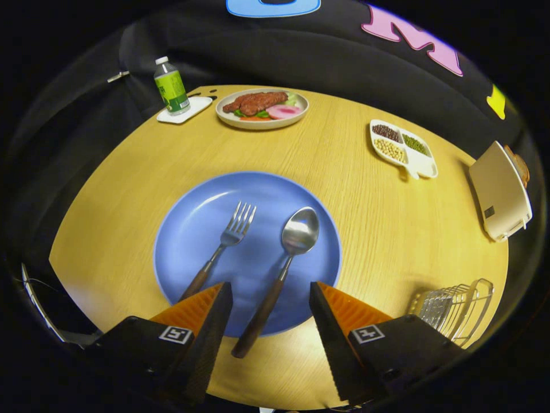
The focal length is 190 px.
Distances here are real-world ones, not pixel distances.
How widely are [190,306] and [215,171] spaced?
9.00 inches

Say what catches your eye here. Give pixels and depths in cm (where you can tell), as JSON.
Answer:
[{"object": "wire cutlery holder", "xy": [454, 310]}, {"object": "blue plate", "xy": [189, 229], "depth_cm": 21.0}, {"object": "spoon", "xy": [301, 231], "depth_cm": 20.7}, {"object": "fork", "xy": [224, 243], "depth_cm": 20.1}]

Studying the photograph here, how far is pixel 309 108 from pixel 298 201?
324 mm

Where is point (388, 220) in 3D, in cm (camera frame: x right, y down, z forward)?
(15.6, 2.0, 22.5)

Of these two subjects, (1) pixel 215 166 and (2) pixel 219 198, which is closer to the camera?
(2) pixel 219 198

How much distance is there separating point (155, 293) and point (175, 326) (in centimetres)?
14.6

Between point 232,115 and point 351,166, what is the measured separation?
0.280 m

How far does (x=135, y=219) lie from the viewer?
0.228m

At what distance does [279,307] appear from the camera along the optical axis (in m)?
0.162

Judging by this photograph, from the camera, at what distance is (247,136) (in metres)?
0.328

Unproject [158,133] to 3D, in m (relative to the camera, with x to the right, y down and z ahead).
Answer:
(-0.280, -0.205, 0.359)

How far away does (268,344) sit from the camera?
0.146 meters

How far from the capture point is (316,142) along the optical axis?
1.037 feet

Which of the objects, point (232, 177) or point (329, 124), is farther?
point (329, 124)

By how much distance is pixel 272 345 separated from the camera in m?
0.145

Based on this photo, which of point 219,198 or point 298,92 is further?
point 298,92

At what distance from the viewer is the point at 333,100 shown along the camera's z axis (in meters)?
0.437

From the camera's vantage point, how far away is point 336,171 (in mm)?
275
